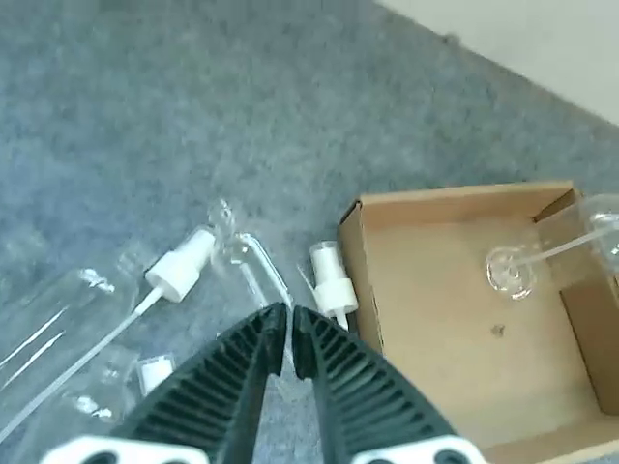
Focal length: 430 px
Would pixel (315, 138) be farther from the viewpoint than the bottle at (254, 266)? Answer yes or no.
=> yes
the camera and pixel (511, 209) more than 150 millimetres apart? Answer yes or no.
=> yes
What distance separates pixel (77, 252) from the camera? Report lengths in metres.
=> 0.241 metres
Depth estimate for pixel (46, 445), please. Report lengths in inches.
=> 8.2 inches
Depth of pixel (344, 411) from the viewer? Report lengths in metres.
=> 0.088 metres
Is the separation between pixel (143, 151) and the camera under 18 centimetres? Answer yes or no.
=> no
